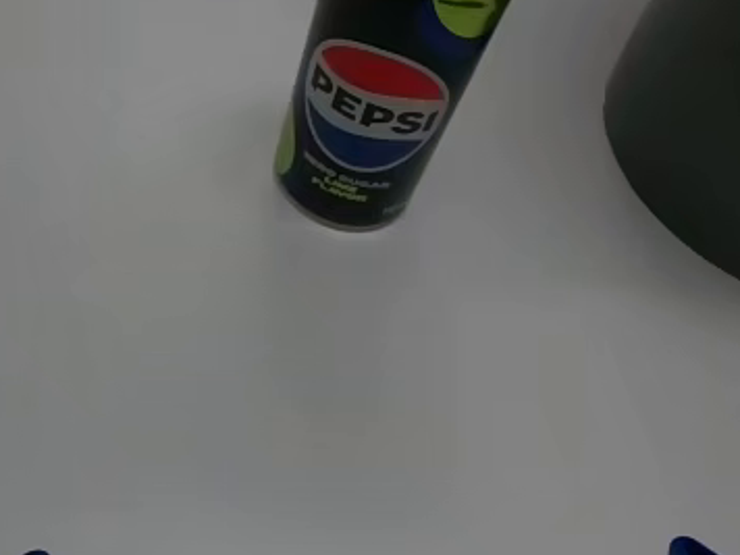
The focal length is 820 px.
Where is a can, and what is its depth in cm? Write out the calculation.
Location: (393, 50)
Endpoints: (309, 22), (470, 80)
Apparent size = √((470 − 309)² + (80 − 22)²) = 171 px
Real size ≈ 5.1 cm
Depth = focal length × real size / apparent size = 820 × 5.1 / 171 = 24.5 cm
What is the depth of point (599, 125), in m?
0.367
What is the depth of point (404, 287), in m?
0.291
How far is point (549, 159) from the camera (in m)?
0.347
